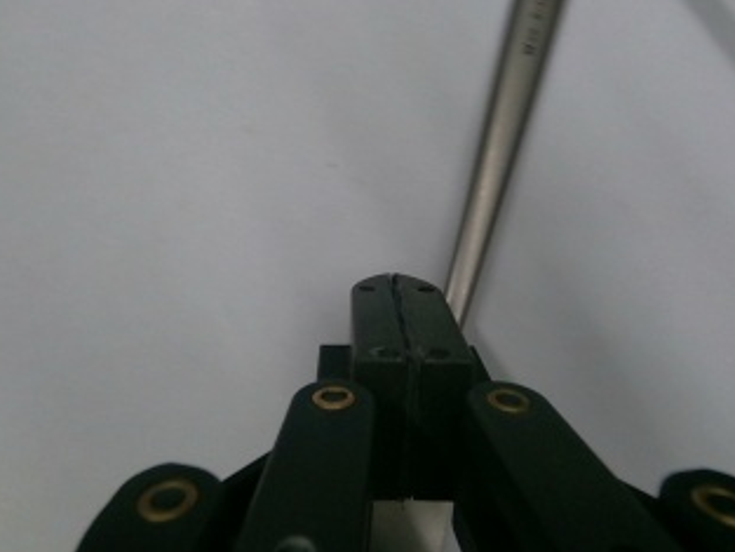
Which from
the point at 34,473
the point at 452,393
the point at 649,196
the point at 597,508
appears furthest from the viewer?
the point at 649,196

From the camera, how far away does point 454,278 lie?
0.117 metres

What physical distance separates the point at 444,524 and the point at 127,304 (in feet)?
0.262

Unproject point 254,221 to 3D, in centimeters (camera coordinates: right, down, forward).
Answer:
(-2.6, -1.3, 11.7)

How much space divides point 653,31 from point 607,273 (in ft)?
0.218

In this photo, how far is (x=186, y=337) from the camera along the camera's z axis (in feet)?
0.362

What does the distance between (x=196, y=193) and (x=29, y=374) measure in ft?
0.177

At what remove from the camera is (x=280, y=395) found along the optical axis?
0.108 meters

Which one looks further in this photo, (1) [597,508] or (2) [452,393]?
(2) [452,393]

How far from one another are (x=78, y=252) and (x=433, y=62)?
0.097 m

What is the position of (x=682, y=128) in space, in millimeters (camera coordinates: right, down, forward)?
(76, -36, 128)

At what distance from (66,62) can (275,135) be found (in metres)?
0.058

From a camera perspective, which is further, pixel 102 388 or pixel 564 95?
pixel 564 95

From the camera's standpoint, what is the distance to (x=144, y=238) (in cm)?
11.5

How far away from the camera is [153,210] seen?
117mm

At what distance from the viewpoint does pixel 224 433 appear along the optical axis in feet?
0.347

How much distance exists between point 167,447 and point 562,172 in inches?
4.28

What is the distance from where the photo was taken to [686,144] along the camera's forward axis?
0.127 m

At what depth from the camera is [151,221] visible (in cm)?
11.6

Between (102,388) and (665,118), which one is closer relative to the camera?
(102,388)

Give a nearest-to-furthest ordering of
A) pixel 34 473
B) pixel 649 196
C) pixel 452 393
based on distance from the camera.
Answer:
1. pixel 452 393
2. pixel 34 473
3. pixel 649 196

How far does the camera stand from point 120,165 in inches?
4.70

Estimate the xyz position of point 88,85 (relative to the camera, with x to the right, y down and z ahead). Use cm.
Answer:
(-7.0, -4.8, 12.4)
